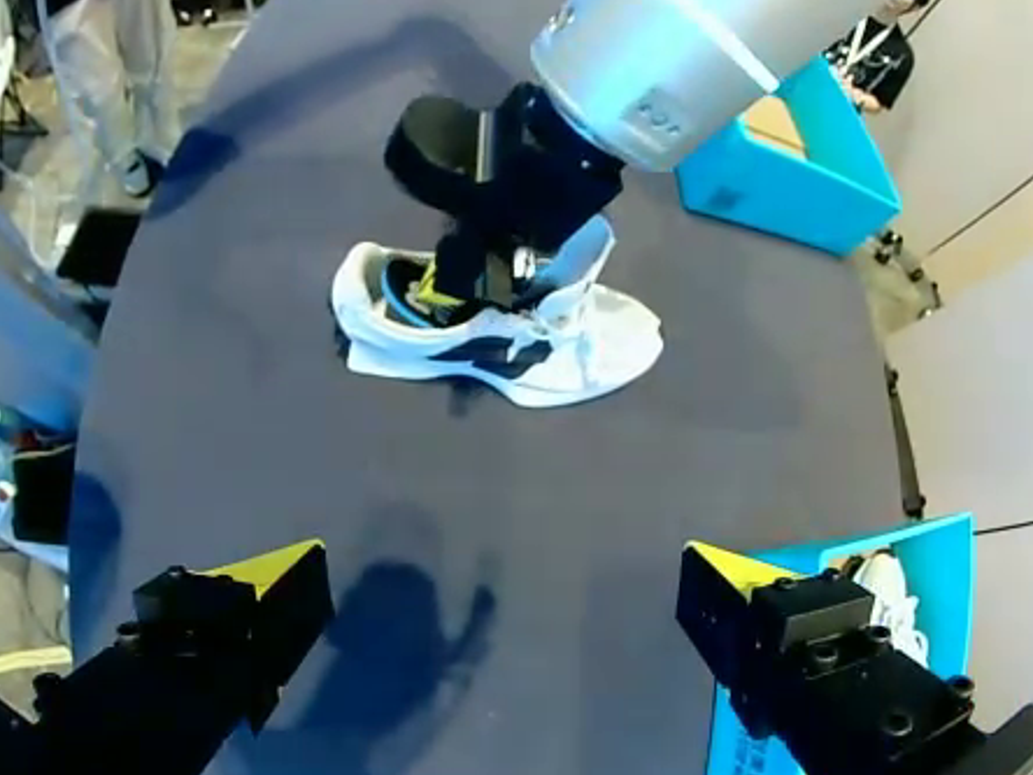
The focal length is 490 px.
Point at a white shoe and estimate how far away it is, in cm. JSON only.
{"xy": [571, 347], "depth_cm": 40.3}
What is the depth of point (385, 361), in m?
0.42
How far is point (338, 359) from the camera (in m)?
0.42
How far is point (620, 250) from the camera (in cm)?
51.9
